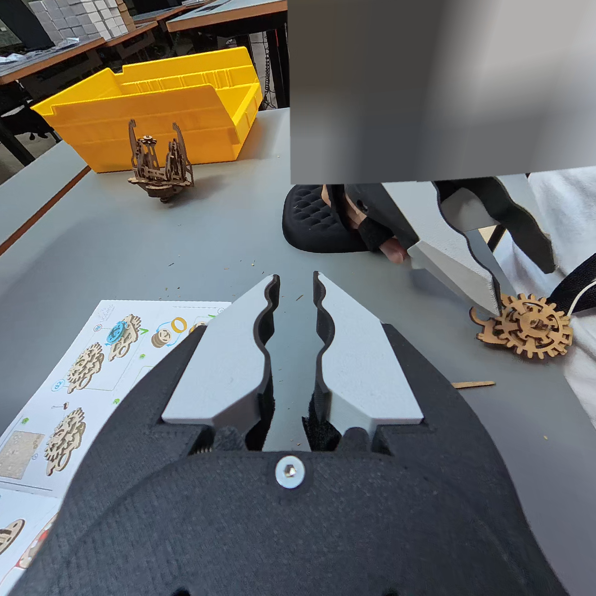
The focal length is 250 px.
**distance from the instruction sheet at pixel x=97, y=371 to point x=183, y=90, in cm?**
35.2 cm

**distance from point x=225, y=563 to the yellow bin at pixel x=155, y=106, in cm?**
47.1 cm

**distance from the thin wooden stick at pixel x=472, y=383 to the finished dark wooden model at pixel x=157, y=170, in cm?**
40.0 cm

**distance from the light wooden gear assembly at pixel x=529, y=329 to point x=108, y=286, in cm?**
37.4 cm

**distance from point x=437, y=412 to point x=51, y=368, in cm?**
29.3 cm

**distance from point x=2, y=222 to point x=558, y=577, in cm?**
67.6 cm

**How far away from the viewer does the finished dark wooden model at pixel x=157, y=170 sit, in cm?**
32.0 cm

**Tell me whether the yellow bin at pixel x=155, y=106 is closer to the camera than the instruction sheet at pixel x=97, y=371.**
No

